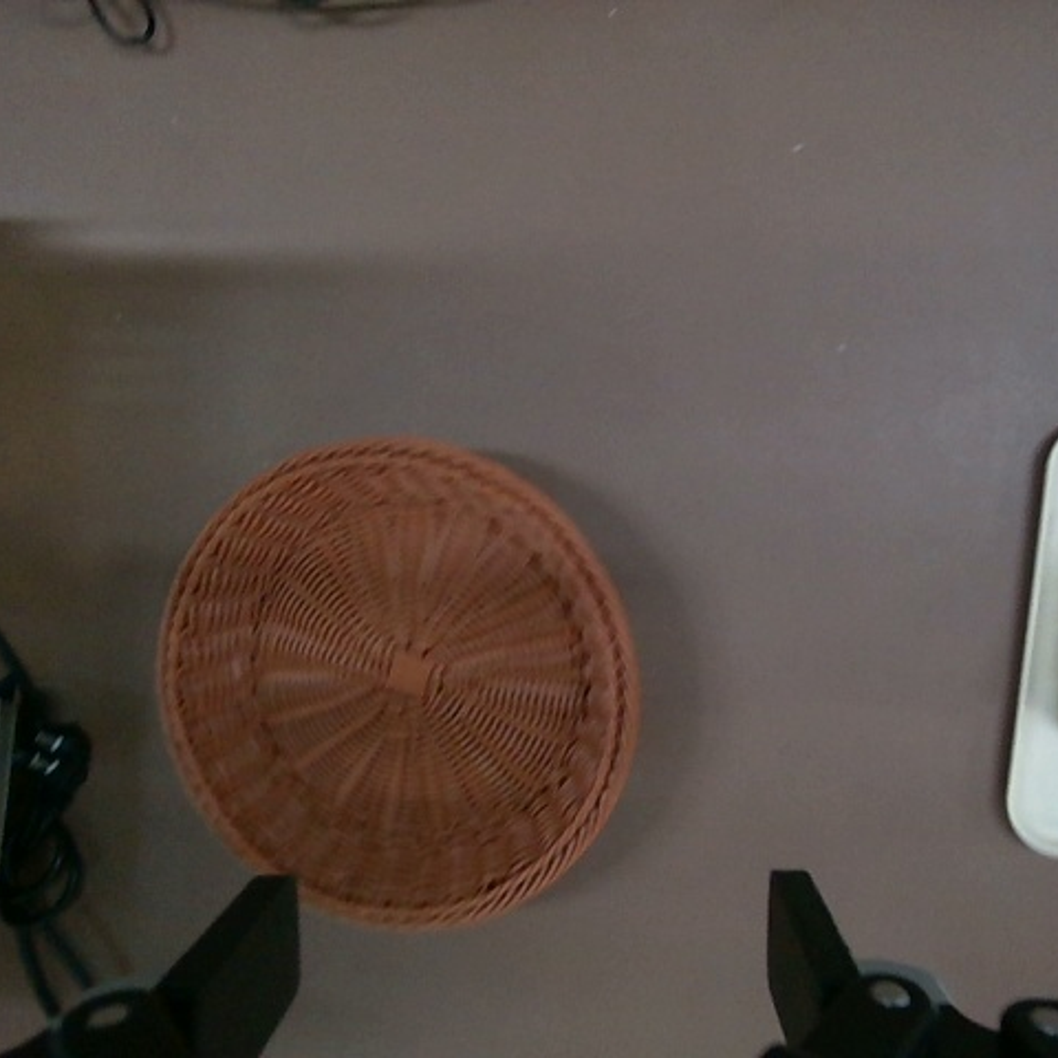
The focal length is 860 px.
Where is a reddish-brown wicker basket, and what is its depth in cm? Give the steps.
Location: (404, 688)
Endpoints: (400, 441), (400, 926)
Size in pixels = 926 - 441 = 485 px
True size ~ 29.0 cm
Depth = focal length * true size / size in pixels = 860 * 29.0 / 485 = 51.4 cm
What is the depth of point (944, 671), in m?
0.519
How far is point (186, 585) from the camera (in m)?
0.504
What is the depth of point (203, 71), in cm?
53.6
